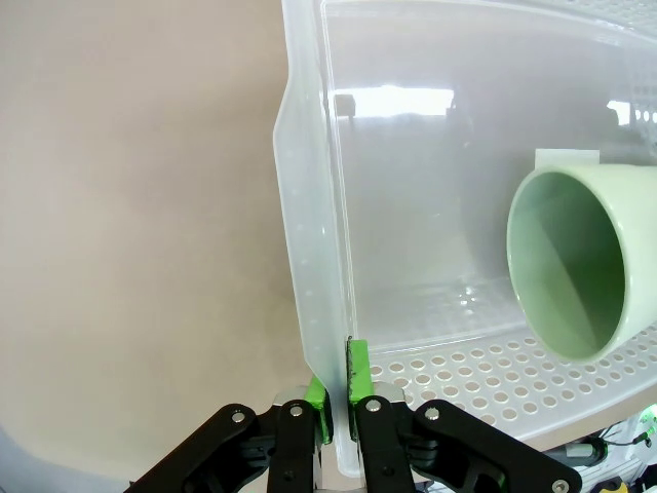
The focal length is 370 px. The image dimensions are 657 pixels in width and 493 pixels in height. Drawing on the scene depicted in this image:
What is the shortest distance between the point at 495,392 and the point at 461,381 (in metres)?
0.02

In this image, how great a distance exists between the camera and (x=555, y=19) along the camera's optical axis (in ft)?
0.52

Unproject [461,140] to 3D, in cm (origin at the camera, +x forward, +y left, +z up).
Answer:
(18.5, -7.2, 6.0)

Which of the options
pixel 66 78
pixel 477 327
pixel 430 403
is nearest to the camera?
pixel 430 403

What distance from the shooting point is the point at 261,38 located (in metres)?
0.16

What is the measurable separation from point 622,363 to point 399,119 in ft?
0.64

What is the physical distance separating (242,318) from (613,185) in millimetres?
207

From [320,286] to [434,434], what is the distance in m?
0.06

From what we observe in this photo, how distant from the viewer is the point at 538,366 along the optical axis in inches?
7.30

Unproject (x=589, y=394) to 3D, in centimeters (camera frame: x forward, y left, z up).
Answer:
(15.7, -14.3, -7.8)

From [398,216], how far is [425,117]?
0.06 meters

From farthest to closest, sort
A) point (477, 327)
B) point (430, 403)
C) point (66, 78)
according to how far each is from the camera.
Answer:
point (477, 327) → point (66, 78) → point (430, 403)

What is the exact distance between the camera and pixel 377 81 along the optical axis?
17.3 cm

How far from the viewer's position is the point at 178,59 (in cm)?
16.4

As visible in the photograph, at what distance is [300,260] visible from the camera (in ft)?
0.36

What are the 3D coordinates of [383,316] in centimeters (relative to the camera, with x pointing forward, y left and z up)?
(21.8, -3.3, -3.9)

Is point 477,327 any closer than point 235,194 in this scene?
No

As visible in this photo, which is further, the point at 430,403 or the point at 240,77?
the point at 240,77

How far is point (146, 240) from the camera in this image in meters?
0.20

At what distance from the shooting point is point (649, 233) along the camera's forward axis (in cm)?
11.9

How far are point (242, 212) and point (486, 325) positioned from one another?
0.17 meters

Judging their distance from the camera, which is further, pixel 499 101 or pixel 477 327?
pixel 477 327

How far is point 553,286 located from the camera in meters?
0.19
